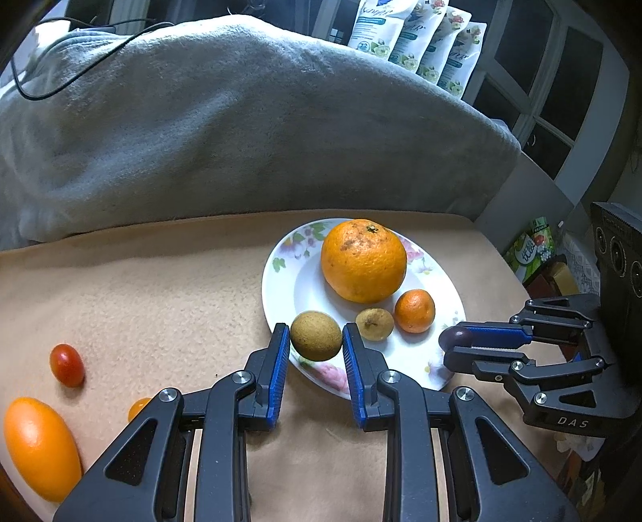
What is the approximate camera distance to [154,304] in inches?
6.39

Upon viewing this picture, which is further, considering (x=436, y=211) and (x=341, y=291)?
(x=436, y=211)

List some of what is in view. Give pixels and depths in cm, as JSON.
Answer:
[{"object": "brown fruit", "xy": [316, 336], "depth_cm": 11.0}, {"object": "plate", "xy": [281, 281], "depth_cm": 18.3}]

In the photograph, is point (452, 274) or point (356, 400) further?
point (452, 274)

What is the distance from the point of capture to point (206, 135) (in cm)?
15.0

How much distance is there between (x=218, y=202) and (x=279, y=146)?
71mm

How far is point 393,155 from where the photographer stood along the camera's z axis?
23.7 centimetres

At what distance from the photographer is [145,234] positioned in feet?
0.620

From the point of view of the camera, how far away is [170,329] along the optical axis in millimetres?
155

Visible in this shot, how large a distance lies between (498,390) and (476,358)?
0.126 metres

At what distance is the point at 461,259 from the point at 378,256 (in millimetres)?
197

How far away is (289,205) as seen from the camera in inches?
9.43

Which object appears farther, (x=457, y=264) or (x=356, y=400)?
(x=457, y=264)

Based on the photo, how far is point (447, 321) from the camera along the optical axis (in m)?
0.196

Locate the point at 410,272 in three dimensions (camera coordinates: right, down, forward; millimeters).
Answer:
(94, 6, 235)

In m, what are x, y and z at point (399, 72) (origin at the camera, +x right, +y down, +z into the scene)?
(0.078, -0.182, 0.168)

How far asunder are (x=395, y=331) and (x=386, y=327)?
0.099 ft

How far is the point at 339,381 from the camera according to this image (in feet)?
0.458
